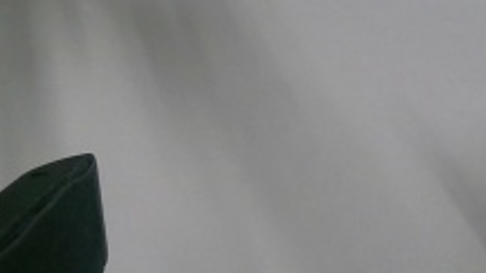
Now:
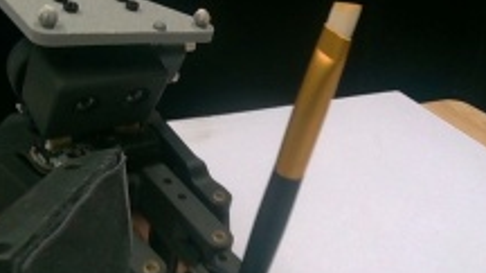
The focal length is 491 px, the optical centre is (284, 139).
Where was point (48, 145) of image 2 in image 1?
moved
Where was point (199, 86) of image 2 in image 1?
out of view
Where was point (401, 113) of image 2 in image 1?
out of view
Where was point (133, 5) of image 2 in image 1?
moved
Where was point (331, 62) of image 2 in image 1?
moved
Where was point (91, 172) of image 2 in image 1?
on the gripper
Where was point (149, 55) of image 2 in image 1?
moved
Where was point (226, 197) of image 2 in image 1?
moved
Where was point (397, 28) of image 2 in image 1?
out of view
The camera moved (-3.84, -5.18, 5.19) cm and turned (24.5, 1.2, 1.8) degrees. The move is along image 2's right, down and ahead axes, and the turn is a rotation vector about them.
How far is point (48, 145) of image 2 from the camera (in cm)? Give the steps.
In image 1: it moved, so can't triangulate
Depth ≈ 17.4 cm
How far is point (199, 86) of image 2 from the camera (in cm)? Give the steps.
In image 1: out of view, so can't triangulate
Depth ≈ 117.3 cm
